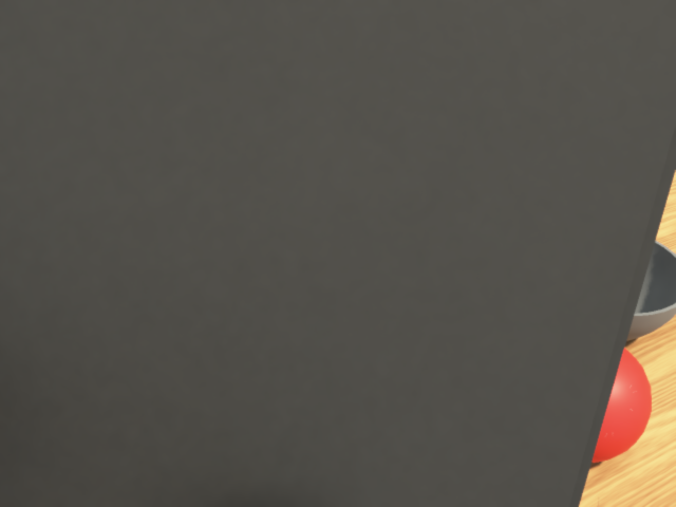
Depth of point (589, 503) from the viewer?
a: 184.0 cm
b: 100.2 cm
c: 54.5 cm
c
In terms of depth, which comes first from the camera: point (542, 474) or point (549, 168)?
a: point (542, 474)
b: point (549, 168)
b
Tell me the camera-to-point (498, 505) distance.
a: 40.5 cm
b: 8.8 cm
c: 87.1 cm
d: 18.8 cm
a
